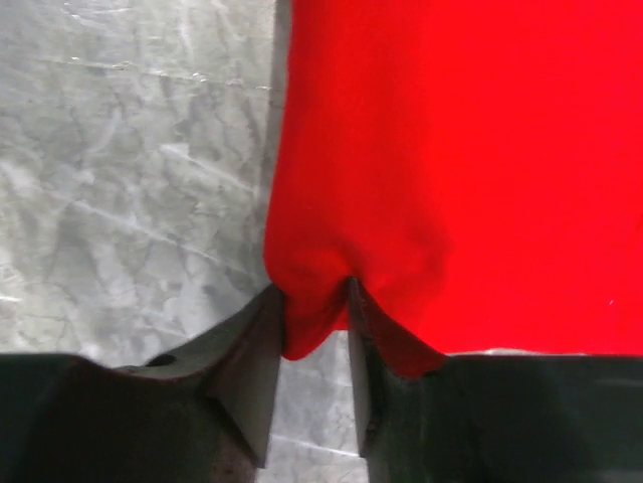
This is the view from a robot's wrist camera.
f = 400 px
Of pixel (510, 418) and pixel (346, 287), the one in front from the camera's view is pixel (510, 418).
